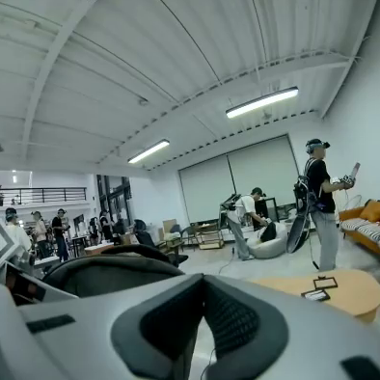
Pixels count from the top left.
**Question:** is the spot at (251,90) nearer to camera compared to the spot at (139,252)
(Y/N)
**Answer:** N

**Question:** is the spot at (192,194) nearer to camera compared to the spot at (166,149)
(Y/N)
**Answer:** N

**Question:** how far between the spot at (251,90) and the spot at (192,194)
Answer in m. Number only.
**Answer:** 3.17

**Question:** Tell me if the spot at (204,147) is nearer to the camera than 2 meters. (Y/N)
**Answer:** N

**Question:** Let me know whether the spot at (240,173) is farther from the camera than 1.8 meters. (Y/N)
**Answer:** Y

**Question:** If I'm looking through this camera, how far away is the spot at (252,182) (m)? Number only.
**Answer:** 3.64

